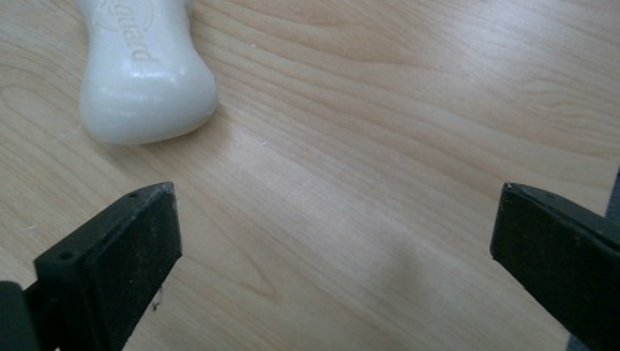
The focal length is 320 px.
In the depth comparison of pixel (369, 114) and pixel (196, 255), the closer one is pixel (196, 255).
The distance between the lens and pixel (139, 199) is 7.6 cm.
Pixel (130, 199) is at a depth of 7.6 cm.
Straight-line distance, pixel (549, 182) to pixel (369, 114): 8.4 cm.
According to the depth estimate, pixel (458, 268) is 12.4 cm from the camera.
